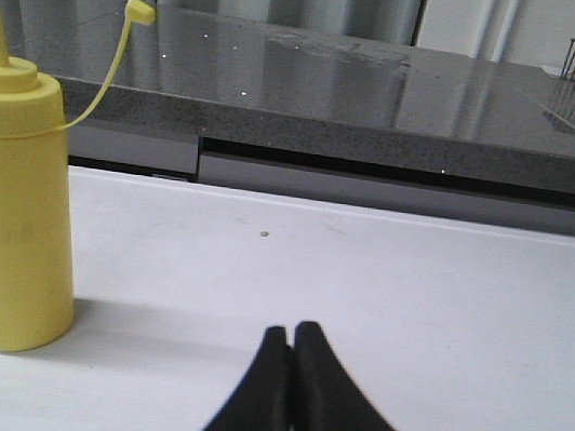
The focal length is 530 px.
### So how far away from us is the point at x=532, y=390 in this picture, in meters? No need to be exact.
0.37 m

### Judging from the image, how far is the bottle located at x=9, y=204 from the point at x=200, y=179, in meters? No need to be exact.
0.32 m

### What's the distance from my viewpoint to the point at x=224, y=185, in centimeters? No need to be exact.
60 cm

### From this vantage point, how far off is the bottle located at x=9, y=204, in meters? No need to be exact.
0.29 m

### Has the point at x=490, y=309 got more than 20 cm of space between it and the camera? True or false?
True

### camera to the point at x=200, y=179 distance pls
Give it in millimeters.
601 mm

